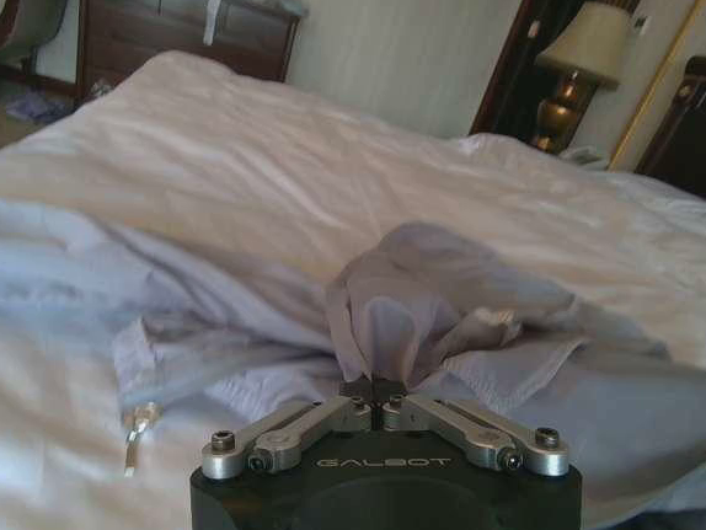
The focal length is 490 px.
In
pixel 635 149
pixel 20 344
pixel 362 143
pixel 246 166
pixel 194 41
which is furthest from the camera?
pixel 194 41

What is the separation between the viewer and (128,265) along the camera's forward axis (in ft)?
0.952

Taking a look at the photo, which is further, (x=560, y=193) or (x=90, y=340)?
(x=560, y=193)

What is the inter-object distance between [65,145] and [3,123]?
235.5cm

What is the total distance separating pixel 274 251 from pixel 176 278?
0.600ft

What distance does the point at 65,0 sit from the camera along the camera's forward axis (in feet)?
9.367

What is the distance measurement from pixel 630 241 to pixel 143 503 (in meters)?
1.048

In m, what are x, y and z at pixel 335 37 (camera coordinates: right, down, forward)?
(-0.127, -1.598, 3.438)

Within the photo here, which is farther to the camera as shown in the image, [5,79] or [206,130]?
[5,79]

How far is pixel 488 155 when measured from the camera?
1728mm

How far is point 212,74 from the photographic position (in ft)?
4.649

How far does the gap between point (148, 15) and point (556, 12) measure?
2.744 metres

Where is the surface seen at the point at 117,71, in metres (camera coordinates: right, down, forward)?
(-1.366, -1.119, 2.795)

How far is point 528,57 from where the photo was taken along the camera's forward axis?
362.1cm

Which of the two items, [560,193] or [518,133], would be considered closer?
[560,193]

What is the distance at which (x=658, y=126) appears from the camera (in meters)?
2.302

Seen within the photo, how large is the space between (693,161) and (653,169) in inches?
6.74

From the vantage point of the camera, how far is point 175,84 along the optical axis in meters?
1.112

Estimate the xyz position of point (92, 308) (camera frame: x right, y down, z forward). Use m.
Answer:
(-0.161, 0.027, 0.294)

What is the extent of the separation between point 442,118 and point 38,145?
11.927 ft

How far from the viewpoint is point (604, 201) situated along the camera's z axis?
1.171 m

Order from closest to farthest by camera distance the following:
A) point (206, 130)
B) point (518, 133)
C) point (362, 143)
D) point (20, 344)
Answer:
point (20, 344) → point (206, 130) → point (362, 143) → point (518, 133)

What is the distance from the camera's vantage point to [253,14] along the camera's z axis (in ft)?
9.260
